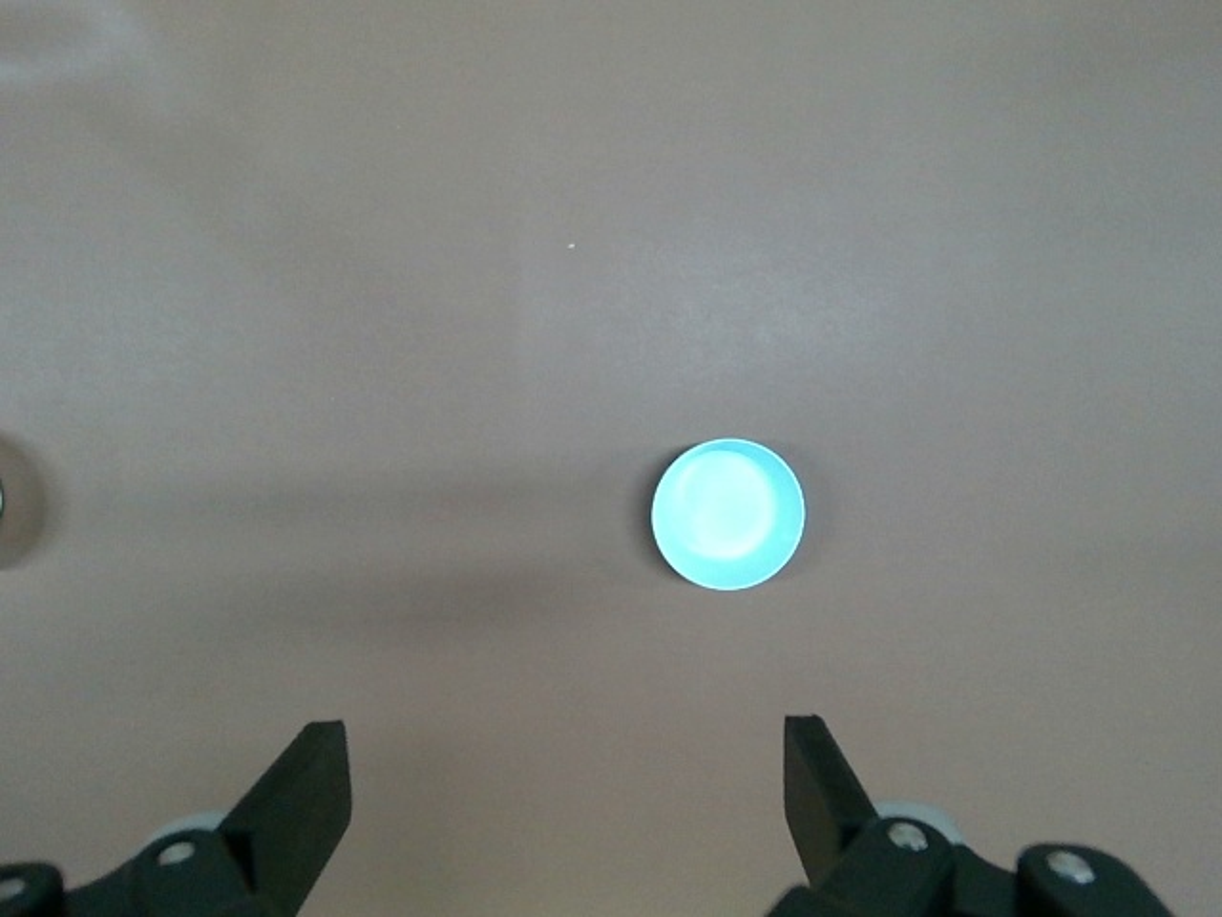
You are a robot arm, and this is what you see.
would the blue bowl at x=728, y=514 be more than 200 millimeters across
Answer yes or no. No
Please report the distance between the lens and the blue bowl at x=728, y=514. About 24.1 inches
